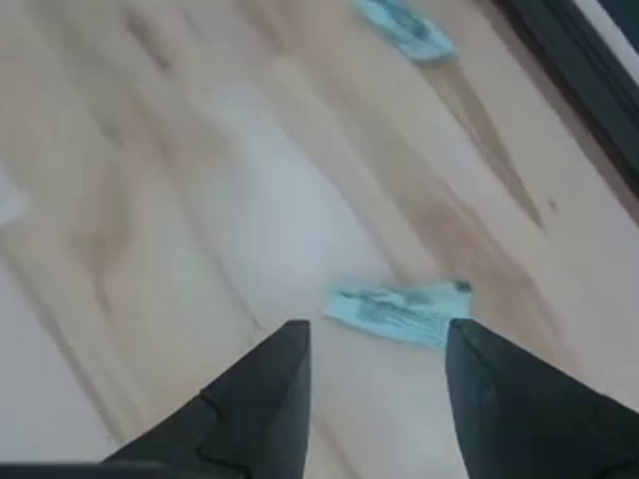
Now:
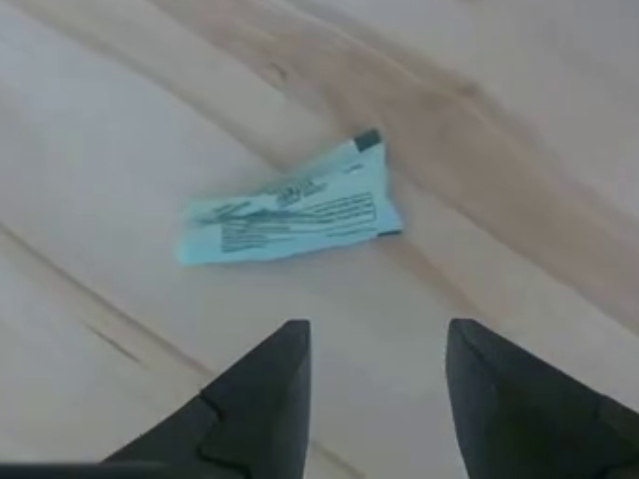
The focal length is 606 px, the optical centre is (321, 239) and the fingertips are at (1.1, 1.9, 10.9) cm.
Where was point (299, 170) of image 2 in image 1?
[416, 288]
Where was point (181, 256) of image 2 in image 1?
[330, 309]
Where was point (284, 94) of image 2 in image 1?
[419, 239]
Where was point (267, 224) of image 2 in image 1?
[390, 312]
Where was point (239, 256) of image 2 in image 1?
[364, 324]
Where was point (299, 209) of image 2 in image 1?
[413, 310]
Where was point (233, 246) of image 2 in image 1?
[363, 317]
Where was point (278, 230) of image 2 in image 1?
[395, 317]
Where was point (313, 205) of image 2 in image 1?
[423, 312]
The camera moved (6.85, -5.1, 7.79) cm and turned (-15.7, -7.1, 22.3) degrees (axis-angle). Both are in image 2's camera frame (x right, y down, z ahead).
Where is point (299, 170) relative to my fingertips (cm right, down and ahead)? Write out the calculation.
Match in image 1: (416, 288)
Lens distortion: small
Corrected for the turn = (416, 288) rotated by (15.7, 7.1, -22.3) degrees = (476, 66)
Parallax in x = 476 - 299 = 177 px
Pixels from centre = 476 - 321 = 155 px
Depth = (focal length * move right - pixels from centre * move ahead) / parallax = (606 * 6.85 - 155 * 7.79) / 177 = (4151.1 - 1207.45) / 177 = 2943.65 / 177 = 16.6 cm
Right of the camera = (x - centre x) * depth / focal length = (299 - 321) * 16.6 / 606 = -0.6 cm
Down from the camera = (y - centre y) * depth / focal length = (170 - 239) * 16.6 / 606 = -1.9 cm
Offset = (right, down, depth) - fingertips = (-0.6, -1.9, 16.6) - (1.1, 1.9, 10.9) = (-1.7, -3.8, 5.7) cm
Would the fingertips close on that exact spot? no
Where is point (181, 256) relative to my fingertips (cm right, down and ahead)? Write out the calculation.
Match in image 1: (330, 309)
Lens distortion: small
Corrected for the turn = (330, 309) rotated by (15.7, 7.1, -22.3) degrees = (399, 122)
Parallax in x = 399 - 181 = 218 px
Pixels from centre = 399 - 321 = 78 px
Depth = (focal length * move right - pixels from centre * move ahead) / parallax = (606 * 6.85 - 78 * 7.79) / 218 = (4151.1 - 607.62) / 218 = 3543.48 / 218 = 16.3 cm
Right of the camera = (x - centre x) * depth / focal length = (181 - 321) * 16.3 / 606 = -3.8 cm
Down from the camera = (y - centre y) * depth / focal length = (256 - 239) * 16.3 / 606 = 0.5 cm
Offset = (right, down, depth) - fingertips = (-3.8, 0.5, 16.3) - (1.1, 1.9, 10.9) = (-4.9, -1.4, 5.4) cm
Would the fingertips close on that exact spot? no
